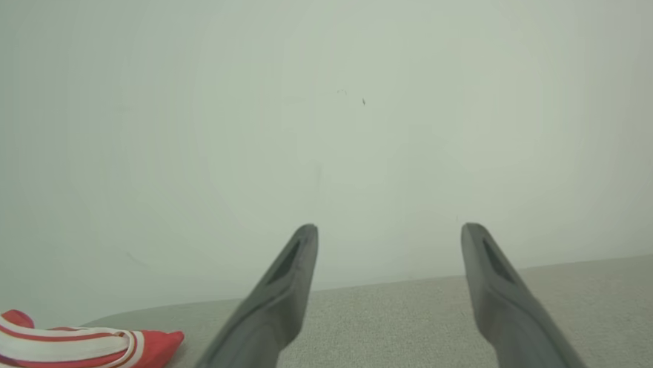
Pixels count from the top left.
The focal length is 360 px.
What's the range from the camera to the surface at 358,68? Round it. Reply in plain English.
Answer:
The surface at 358,68 lies at roughly 57 cm from the camera.
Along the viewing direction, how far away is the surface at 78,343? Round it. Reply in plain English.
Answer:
Judging by eye, the surface at 78,343 is 28 cm from the camera.
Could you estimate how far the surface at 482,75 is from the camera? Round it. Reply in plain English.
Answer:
Along the camera's viewing axis, the surface at 482,75 is 56 cm out.
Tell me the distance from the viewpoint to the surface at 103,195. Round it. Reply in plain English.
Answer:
From where the picture was taken, the surface at 103,195 is about 63 cm away.
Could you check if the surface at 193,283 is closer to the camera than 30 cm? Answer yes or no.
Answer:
No
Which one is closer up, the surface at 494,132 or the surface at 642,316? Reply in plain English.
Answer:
Checking the surface at 494,132 against the surface at 642,316, the one with less depth is the surface at 642,316.
